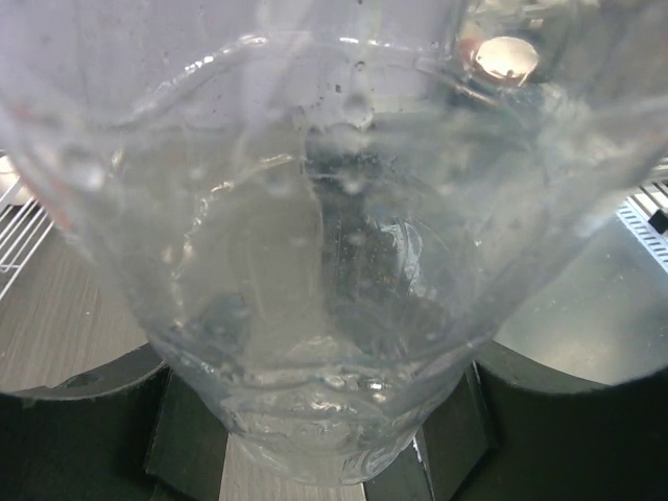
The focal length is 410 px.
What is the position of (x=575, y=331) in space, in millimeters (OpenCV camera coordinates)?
(289, 94, 488)

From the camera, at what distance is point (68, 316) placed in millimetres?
486

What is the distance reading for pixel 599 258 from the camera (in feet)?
1.851

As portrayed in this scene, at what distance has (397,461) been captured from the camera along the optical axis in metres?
0.390

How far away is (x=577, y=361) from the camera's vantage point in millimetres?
462

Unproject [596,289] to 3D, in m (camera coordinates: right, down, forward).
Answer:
(0.341, 0.048, 0.529)

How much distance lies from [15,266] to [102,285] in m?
0.124

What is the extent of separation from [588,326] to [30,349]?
0.652 m

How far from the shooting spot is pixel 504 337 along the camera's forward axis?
480 mm

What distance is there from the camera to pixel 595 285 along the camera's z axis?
1.749ft

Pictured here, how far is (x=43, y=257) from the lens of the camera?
545mm

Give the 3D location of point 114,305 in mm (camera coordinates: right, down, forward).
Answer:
(-271, 64, 499)

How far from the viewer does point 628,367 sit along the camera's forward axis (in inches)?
18.06

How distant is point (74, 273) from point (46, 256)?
2.29 inches

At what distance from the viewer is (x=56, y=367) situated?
44.3 centimetres

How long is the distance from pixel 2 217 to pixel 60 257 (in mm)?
124
